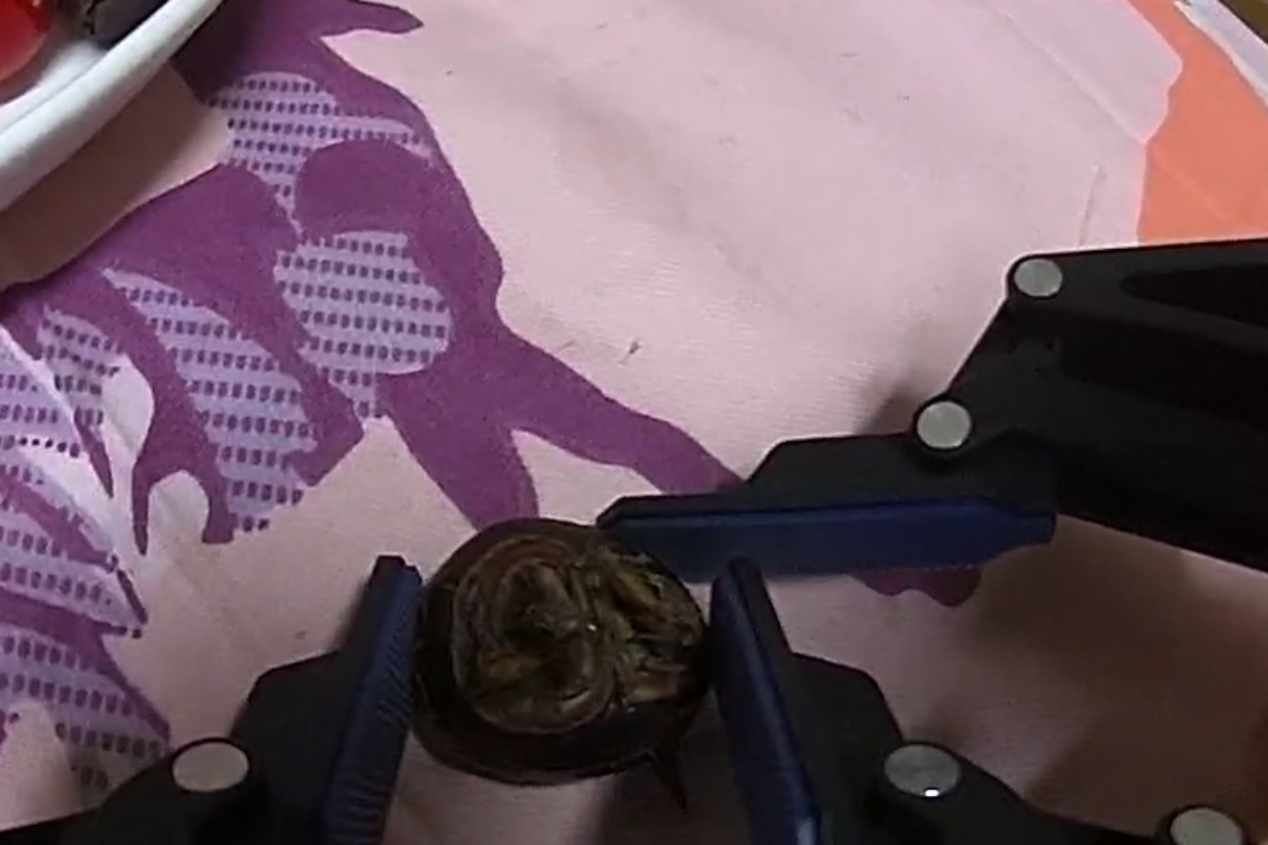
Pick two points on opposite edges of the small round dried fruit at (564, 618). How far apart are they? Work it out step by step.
Real size ≈ 3.2 cm
Endpoints: (558, 783), (569, 523)
Size in pixels = √((569 - 558)² + (783 - 523)²) = 260 px
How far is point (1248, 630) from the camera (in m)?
0.156
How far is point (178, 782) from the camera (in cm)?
7.2
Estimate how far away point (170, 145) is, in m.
0.156
